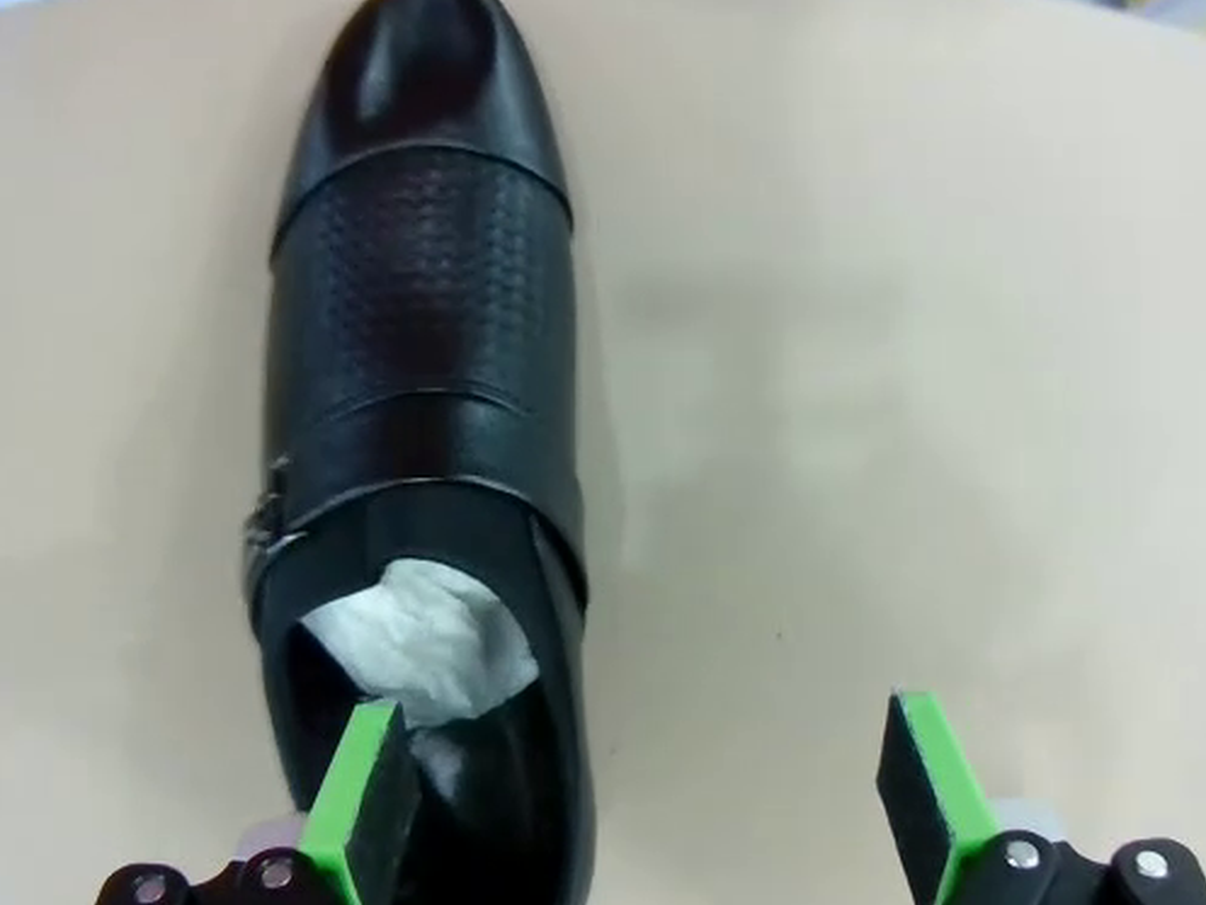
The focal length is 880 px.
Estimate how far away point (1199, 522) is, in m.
0.273
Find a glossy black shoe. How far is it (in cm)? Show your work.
Location: (423, 314)
Endpoints: (265, 494), (576, 487)
Size in pixels = √((576 - 265)² + (494 - 487)²) = 311 px
Real size ≈ 6.8 cm
Distance = focal length × real size / size in pixels = 880 × 6.8 / 311 = 19.2 cm
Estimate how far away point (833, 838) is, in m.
0.267
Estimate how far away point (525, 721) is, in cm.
19.0
